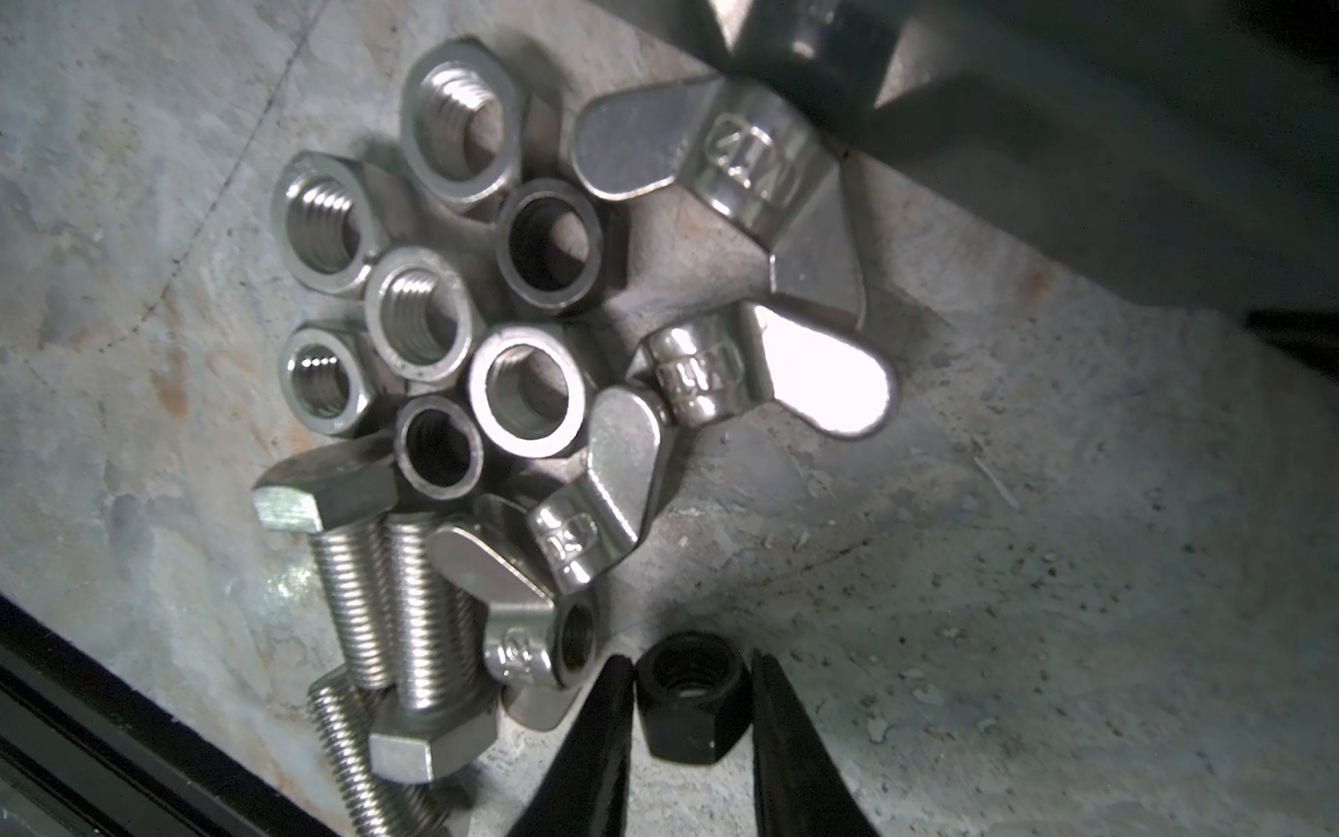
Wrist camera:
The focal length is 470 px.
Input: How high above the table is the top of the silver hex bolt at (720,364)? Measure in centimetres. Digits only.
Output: 1.8
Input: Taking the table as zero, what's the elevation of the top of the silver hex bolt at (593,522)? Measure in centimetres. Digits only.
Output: 1.8
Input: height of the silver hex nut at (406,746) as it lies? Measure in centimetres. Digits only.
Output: 2.4
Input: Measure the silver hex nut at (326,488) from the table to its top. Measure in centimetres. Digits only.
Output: 2.4
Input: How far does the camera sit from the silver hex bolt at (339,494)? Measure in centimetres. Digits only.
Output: 8.9
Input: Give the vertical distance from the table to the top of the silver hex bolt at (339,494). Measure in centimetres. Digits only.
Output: 2.4
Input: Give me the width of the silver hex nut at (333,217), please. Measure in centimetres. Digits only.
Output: 2.6
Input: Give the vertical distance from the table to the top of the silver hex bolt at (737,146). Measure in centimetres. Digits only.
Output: 1.5
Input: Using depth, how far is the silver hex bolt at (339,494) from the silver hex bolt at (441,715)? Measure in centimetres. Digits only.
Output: 4.7
